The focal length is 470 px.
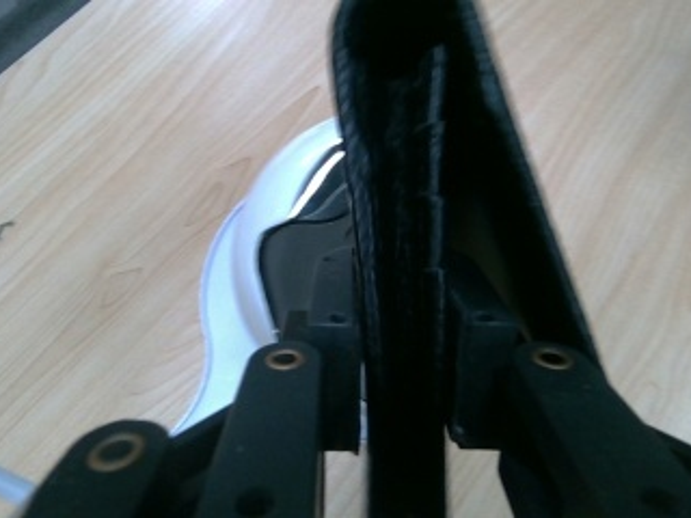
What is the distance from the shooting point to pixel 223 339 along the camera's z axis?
0.861 ft

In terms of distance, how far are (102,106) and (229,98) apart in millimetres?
89

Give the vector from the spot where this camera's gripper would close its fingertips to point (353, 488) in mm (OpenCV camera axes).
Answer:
(-5, 114, 134)

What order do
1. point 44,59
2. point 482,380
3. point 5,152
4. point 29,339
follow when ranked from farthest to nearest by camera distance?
point 44,59 > point 5,152 > point 29,339 > point 482,380

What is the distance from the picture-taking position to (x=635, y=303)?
277 mm

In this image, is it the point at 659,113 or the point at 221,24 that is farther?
the point at 221,24

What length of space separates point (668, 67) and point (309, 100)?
25.4 centimetres

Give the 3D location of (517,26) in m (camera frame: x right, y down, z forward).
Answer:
(0.125, -0.170, 0.342)

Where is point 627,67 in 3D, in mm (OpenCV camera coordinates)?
(199, -135, 330)

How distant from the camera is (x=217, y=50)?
1.107 ft

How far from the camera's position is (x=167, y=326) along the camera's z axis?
275 mm

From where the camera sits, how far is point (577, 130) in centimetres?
31.4

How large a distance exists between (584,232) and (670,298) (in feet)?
0.204

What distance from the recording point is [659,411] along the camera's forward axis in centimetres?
25.8

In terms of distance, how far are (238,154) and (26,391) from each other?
189 mm

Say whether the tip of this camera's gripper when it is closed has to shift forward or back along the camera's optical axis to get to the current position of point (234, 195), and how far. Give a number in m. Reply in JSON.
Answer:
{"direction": "forward", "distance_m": 0.188}

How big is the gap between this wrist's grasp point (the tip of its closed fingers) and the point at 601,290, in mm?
221

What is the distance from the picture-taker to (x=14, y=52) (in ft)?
3.461

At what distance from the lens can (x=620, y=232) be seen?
0.956ft

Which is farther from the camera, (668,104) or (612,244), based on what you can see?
(668,104)

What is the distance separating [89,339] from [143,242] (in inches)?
2.57

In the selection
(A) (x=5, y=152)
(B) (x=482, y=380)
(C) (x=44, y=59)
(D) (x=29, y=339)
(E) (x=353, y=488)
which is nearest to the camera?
(B) (x=482, y=380)

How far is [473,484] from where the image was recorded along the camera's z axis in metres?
0.248

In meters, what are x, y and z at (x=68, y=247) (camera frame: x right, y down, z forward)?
(-0.174, -0.007, 0.292)

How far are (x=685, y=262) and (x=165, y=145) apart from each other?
0.339m

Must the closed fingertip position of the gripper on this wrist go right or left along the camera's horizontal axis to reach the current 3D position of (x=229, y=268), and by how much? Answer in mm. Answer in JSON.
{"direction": "left", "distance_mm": 77}

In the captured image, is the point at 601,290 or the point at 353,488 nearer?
the point at 353,488
